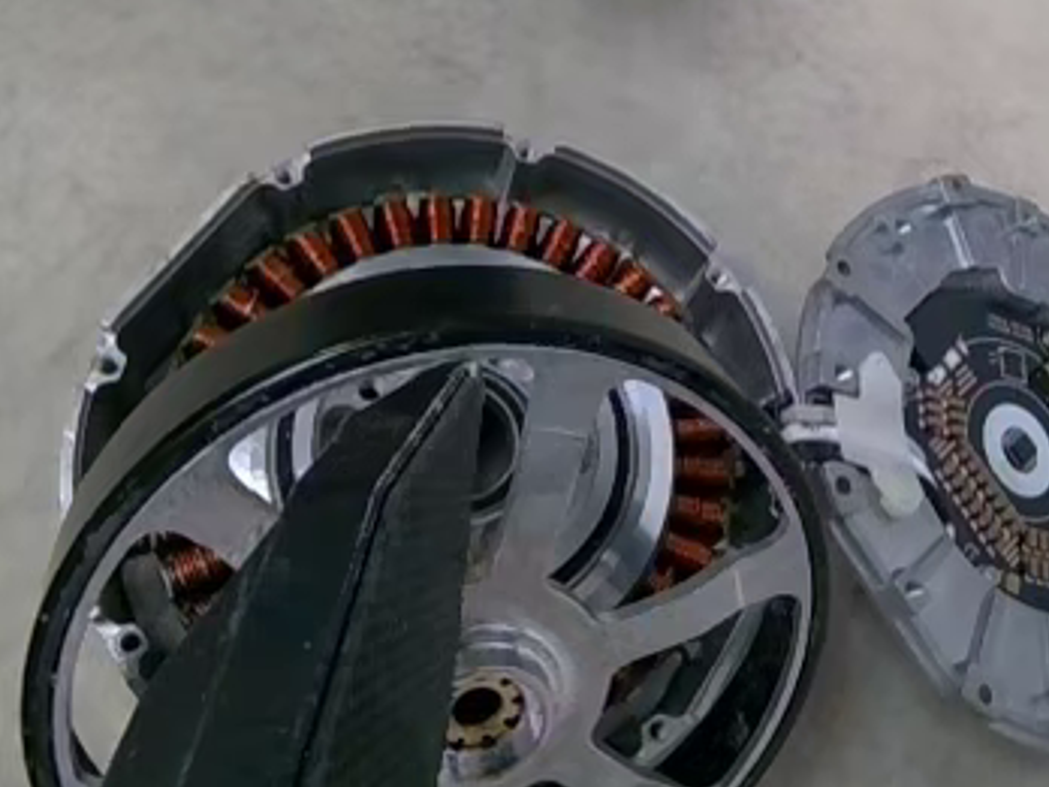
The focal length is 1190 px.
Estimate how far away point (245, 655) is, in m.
0.069
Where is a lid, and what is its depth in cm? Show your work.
Location: (978, 354)
Endpoints: (960, 178), (1002, 731)
Span in the image = √((1002 - 960)² + (731 - 178)²) = 555 px
Physical span ≈ 8.6 cm
Distance = focal length · physical span / span in the image = 1190 · 8.6 / 555 = 18.4 cm
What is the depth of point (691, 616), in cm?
13.3
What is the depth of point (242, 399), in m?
0.099
